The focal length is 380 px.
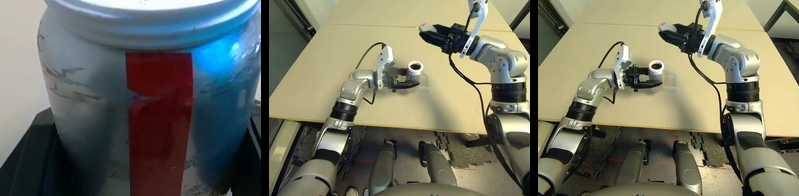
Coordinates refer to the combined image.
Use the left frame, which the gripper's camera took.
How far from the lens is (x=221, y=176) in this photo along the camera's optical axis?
9.6 centimetres

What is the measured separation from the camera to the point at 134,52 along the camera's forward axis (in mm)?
69

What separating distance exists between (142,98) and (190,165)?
0.023 metres

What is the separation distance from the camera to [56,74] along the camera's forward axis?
0.079m

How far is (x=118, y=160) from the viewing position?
84mm

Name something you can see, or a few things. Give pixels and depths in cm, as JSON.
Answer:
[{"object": "bottle", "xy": [150, 94], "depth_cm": 7.2}]

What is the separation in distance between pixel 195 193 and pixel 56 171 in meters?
0.034

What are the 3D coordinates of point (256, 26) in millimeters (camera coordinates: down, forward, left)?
(-14, 78, -26)

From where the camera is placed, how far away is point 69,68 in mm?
75

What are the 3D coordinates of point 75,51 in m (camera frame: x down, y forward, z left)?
(-0.009, 0.073, 0.011)

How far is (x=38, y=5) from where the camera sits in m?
0.361

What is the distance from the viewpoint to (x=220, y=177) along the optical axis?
96 mm

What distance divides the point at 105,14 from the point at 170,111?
2.2 centimetres

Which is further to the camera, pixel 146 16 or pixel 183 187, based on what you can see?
pixel 183 187

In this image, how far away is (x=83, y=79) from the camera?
0.243 feet

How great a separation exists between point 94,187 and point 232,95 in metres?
0.041
